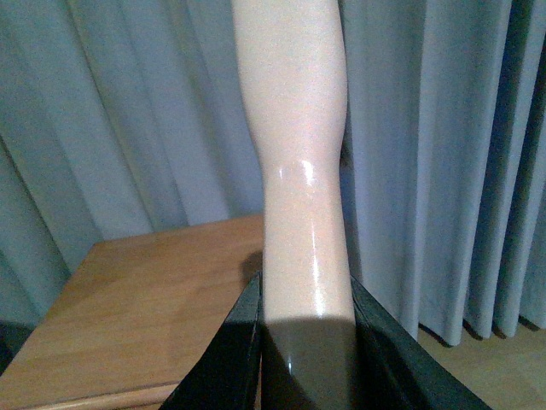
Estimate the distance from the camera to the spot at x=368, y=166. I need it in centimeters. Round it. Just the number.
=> 72
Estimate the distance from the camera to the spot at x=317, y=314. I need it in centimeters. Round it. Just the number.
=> 8
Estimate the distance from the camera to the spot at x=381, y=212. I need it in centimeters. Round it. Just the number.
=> 80
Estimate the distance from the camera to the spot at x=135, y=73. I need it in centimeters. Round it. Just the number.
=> 66
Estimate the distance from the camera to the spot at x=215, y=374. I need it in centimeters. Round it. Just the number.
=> 6
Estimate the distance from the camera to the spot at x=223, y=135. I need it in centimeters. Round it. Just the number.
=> 71
